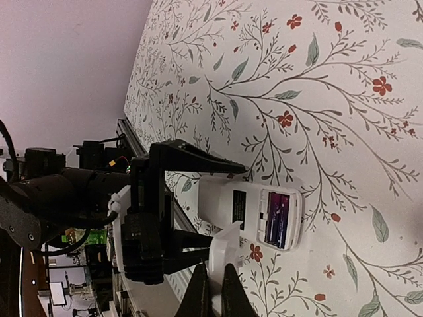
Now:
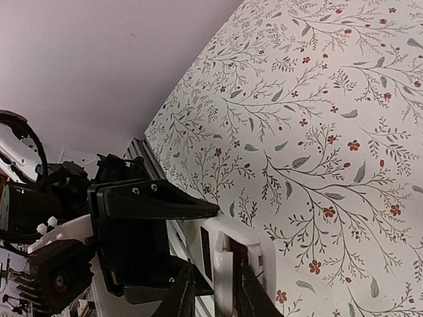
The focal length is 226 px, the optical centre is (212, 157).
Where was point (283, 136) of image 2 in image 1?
[219, 50]
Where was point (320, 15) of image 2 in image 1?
out of view
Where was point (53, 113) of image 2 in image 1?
[35, 125]
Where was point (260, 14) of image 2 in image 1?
out of view
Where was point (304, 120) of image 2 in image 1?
[235, 23]
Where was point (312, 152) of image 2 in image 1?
[250, 53]
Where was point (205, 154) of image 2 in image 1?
[162, 106]
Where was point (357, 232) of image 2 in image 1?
[331, 138]
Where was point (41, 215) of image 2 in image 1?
moved
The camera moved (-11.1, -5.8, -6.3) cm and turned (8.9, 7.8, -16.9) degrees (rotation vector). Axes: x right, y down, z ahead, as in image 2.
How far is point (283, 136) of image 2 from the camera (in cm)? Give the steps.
Same point in image 1: (219, 50)
Lens distortion: too large to triangulate
Depth ~ 35.4 cm
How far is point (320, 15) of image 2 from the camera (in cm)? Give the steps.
Same point in image 1: out of view, so can't triangulate
Depth ~ 38.1 cm
